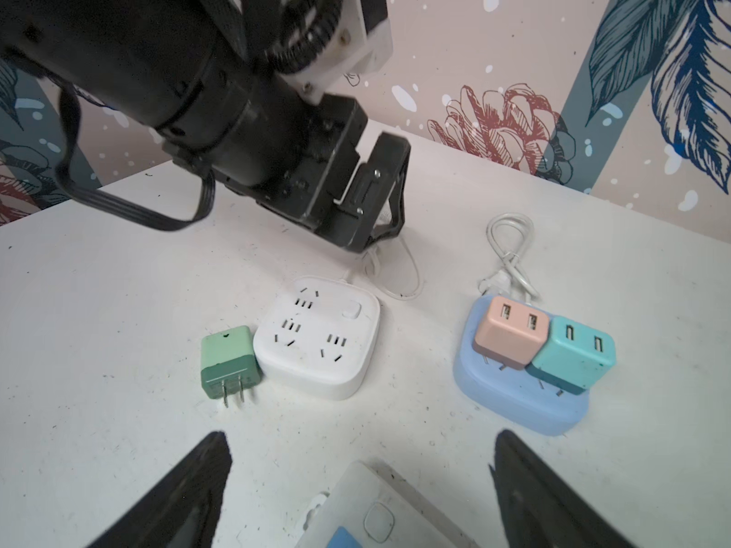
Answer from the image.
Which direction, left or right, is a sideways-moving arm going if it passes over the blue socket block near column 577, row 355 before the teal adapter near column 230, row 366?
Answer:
left
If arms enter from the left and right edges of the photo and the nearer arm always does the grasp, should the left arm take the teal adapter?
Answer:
yes
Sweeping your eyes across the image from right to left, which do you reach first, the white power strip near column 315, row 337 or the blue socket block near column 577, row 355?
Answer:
the blue socket block
